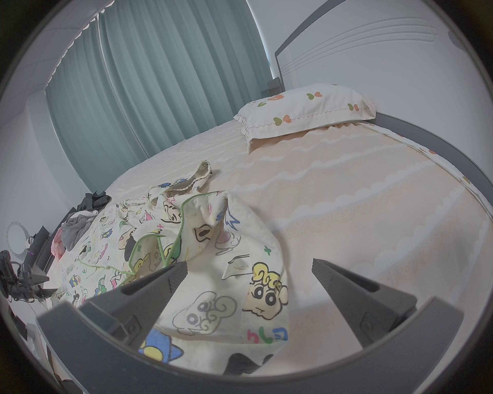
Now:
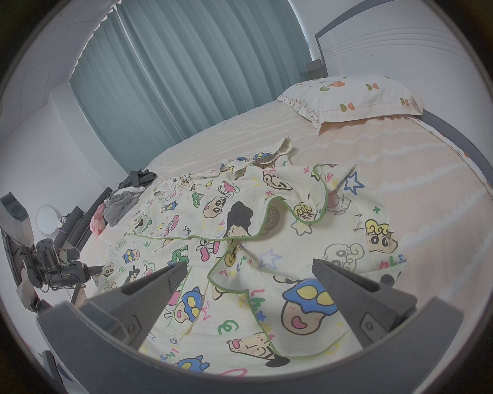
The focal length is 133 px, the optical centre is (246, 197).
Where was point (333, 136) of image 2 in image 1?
[263, 153]
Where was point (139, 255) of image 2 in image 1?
[79, 281]
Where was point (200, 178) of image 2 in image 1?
[135, 204]
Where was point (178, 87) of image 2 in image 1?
[143, 106]
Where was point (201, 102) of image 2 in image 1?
[164, 121]
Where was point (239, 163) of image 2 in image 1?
[158, 190]
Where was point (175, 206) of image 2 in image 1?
[110, 233]
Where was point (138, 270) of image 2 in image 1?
[78, 295]
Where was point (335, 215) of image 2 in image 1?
[216, 255]
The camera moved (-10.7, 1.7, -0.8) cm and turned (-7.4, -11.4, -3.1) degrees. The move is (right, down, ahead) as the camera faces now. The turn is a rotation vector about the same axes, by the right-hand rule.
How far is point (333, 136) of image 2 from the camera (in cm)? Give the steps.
In image 1: (263, 153)
Lens distortion: too large to triangulate
Estimated depth ≈ 25.6 cm
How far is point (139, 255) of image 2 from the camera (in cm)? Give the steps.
In image 1: (79, 281)
Lens distortion: too large to triangulate
Estimated depth ≈ 22.2 cm
